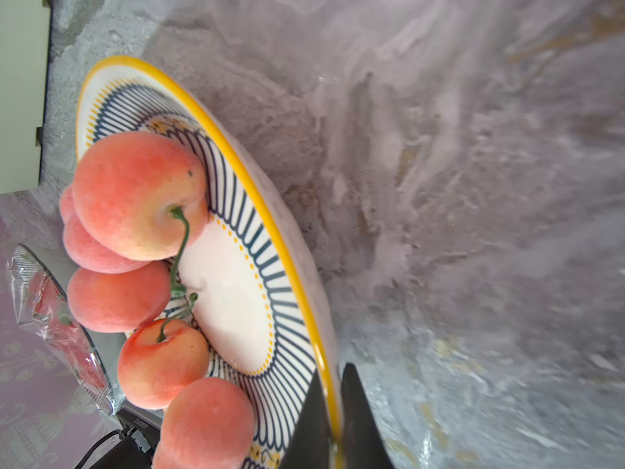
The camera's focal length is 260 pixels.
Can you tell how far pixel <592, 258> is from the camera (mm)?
67 millimeters
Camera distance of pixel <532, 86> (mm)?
63 millimeters
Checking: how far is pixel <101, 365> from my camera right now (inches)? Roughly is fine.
11 inches
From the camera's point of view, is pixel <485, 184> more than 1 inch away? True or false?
true
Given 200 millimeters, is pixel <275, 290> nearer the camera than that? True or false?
true
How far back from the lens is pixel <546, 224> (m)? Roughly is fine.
0.07 meters
